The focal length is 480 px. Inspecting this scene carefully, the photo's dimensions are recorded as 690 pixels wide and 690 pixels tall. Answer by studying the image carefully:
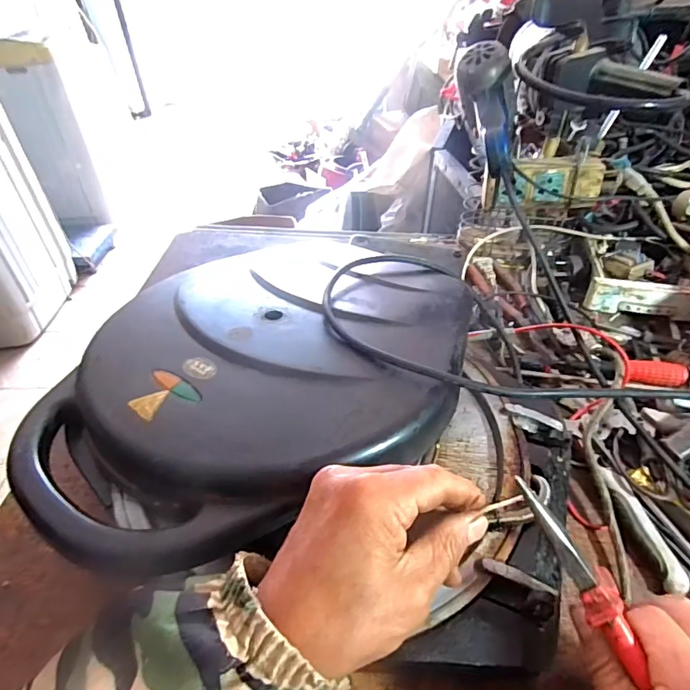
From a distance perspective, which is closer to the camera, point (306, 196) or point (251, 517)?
point (251, 517)

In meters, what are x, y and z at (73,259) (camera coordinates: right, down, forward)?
(-1.168, -0.368, 2.059)

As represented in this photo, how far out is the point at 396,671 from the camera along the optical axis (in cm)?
31.0

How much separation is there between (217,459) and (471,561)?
17.3 cm

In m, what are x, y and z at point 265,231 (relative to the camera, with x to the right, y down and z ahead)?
(-0.124, -0.178, 0.752)

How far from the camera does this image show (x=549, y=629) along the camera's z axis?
0.986 feet

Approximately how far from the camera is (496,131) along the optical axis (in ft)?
1.573

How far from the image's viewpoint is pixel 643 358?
50.4cm

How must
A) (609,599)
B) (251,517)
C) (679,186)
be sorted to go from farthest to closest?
(679,186) > (251,517) > (609,599)

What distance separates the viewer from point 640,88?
509mm

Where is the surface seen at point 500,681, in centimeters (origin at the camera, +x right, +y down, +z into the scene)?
(10.0, 21.5, 30.7)

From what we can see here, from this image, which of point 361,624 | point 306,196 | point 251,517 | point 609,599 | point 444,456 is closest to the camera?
point 361,624

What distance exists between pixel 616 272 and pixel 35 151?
2.322m

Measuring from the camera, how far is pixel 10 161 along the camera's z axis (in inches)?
66.52

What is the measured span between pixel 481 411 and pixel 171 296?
0.300 metres

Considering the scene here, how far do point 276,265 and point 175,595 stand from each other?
1.043ft

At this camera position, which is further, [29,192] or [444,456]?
[29,192]

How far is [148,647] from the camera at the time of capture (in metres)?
0.221

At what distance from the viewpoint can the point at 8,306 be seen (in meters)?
1.675

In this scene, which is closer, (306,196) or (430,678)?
(430,678)

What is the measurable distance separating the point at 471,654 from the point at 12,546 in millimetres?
342

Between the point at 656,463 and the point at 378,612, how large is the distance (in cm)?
31.6

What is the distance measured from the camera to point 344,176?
253.1 cm
